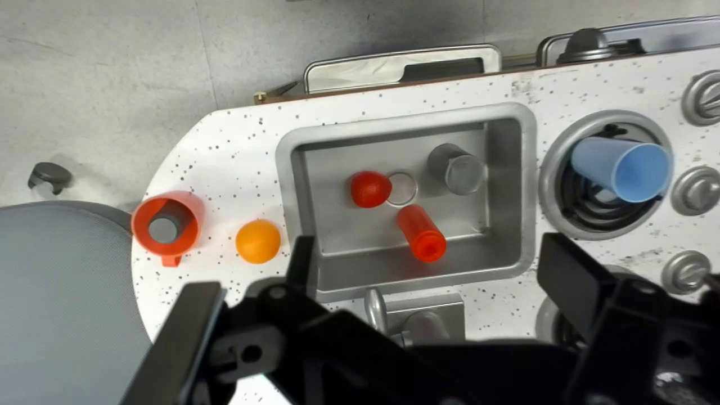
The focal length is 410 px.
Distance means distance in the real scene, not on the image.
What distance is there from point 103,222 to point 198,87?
0.49 metres

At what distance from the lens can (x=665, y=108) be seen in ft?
1.28

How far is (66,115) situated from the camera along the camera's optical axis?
0.90m

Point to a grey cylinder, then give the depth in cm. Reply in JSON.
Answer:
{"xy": [461, 172], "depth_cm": 41.1}

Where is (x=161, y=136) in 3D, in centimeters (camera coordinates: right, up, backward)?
(-44.5, 15.0, -93.1)

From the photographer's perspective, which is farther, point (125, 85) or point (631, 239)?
point (125, 85)

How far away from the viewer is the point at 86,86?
34.98 inches

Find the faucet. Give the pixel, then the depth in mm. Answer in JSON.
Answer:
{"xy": [424, 323], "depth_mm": 413}

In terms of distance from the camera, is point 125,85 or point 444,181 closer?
point 444,181

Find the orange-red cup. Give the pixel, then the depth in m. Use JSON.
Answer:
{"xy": [194, 205], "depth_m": 0.374}

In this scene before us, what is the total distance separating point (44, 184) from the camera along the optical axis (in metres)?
0.92

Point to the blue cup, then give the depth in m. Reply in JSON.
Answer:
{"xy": [608, 160], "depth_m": 0.324}

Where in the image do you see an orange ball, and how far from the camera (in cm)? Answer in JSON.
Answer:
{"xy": [259, 242], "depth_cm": 37.8}

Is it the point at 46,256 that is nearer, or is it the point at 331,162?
the point at 331,162

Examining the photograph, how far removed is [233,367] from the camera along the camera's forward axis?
10.1 centimetres

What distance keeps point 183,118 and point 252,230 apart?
650mm

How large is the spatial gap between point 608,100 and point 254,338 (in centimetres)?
40.6

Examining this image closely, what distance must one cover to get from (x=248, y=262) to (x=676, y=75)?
447mm

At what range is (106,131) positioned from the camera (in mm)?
920

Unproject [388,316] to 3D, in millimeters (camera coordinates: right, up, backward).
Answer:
(31, -118, -429)

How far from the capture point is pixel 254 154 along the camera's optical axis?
0.39m

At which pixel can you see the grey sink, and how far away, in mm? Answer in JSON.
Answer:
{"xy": [526, 190], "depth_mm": 399}

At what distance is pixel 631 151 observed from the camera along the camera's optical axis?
31.9cm
